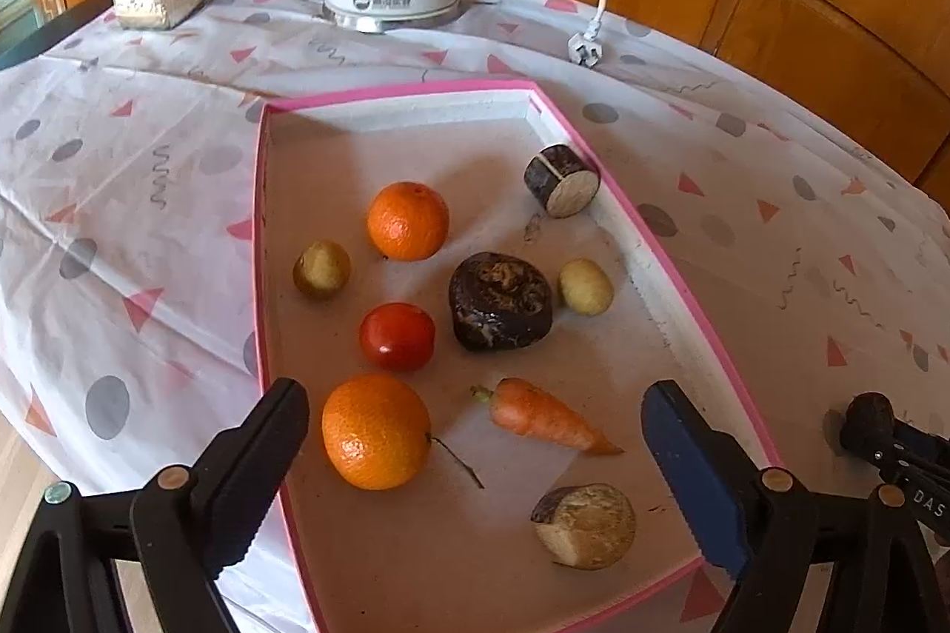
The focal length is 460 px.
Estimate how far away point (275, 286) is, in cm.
19.9
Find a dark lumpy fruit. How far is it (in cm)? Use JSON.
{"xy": [500, 303], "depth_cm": 18.5}
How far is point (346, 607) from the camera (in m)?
0.120
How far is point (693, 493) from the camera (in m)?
0.074
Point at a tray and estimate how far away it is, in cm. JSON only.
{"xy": [700, 317], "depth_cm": 19.0}
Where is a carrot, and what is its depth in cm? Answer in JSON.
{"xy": [541, 417], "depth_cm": 16.2}
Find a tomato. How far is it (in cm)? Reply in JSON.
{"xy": [397, 336], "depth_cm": 17.1}
